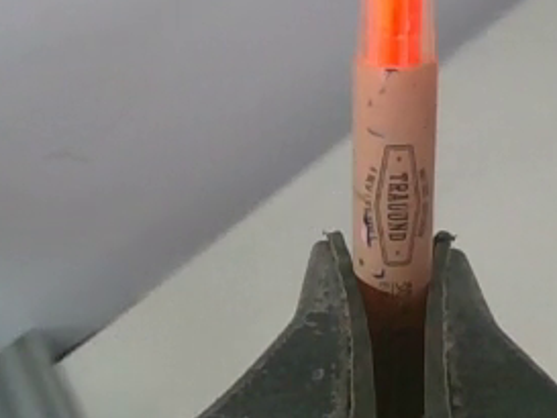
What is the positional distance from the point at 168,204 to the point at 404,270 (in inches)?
28.99

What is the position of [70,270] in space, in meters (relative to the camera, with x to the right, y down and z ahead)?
(-0.182, 0.054, 0.830)

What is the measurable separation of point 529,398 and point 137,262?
0.79 meters

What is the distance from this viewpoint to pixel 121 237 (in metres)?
0.84

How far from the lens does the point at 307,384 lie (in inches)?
3.50

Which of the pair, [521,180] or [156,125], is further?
[156,125]

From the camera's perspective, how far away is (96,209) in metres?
0.82

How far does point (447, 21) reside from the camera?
893 mm

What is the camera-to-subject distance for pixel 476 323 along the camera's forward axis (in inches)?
4.10

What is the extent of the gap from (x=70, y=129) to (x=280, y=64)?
19.8 centimetres

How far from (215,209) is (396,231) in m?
0.76

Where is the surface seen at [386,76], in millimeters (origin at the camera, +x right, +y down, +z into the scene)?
(14, -16, 108)

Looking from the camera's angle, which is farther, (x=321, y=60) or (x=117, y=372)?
(x=321, y=60)

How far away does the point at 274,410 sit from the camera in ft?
0.27

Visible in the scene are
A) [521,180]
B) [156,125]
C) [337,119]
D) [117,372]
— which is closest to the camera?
[521,180]

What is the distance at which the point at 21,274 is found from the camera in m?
0.81

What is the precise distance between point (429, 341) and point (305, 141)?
783 mm

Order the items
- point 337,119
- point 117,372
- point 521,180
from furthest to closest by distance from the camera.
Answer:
point 337,119 > point 117,372 > point 521,180

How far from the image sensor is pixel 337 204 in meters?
0.76

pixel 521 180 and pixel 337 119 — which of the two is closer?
pixel 521 180

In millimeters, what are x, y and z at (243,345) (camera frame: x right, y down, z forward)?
(-23, 103, 685)

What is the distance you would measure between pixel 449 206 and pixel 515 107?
0.12 meters

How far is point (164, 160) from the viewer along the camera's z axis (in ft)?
2.71
